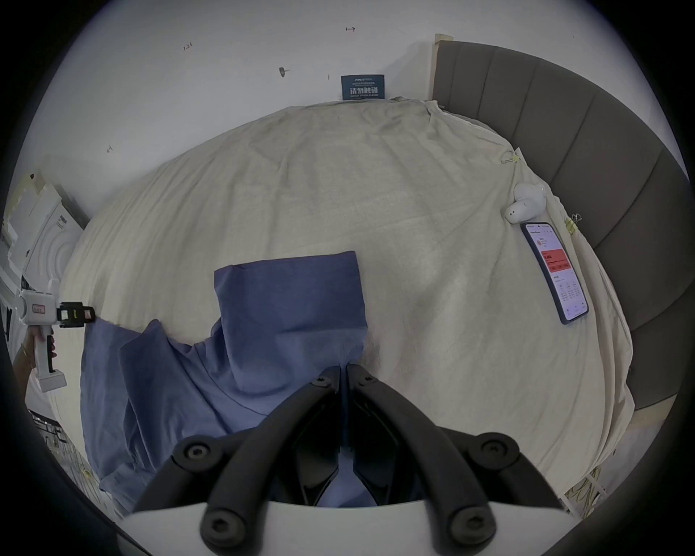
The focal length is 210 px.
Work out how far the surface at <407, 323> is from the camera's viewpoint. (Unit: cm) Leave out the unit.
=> 19
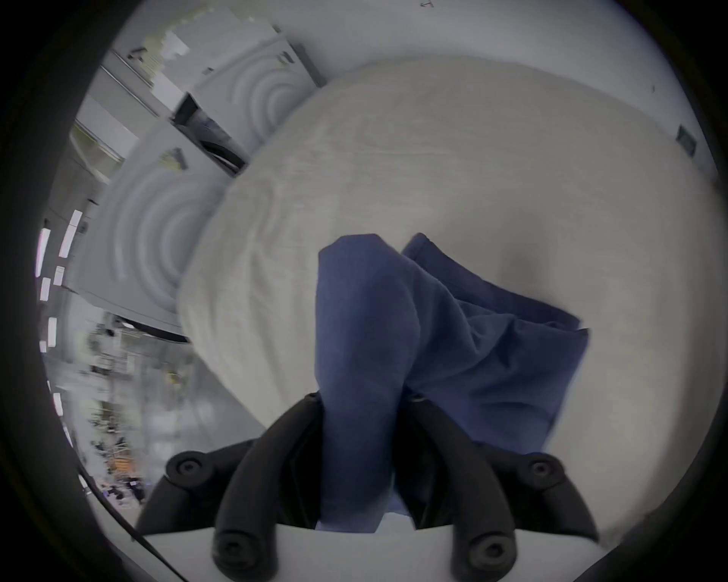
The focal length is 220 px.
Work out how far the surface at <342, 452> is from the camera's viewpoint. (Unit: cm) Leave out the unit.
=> 7
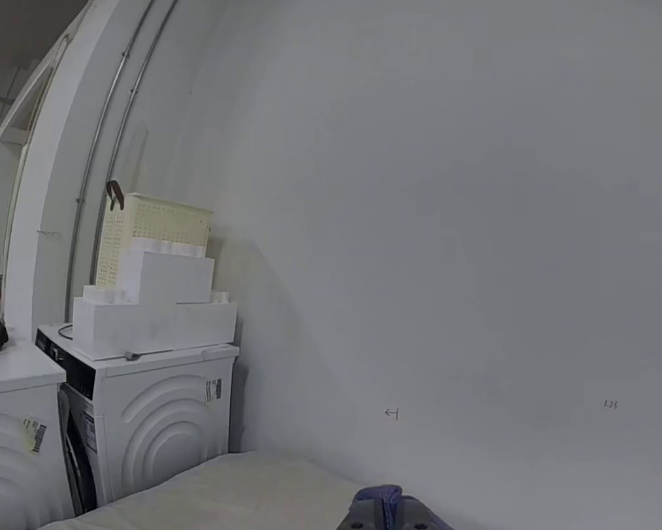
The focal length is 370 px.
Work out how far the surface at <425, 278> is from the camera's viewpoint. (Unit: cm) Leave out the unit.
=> 110
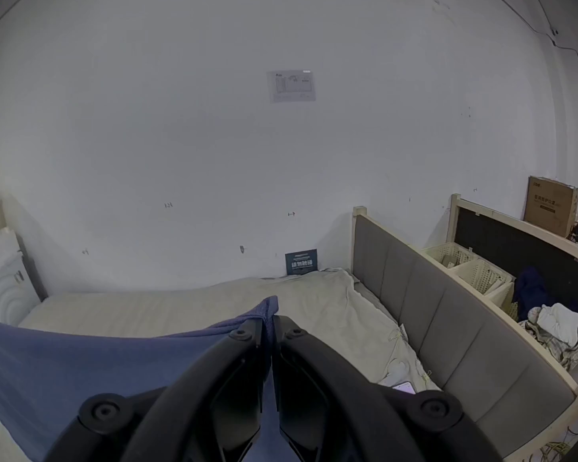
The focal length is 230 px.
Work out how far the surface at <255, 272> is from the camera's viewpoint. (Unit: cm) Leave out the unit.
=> 120
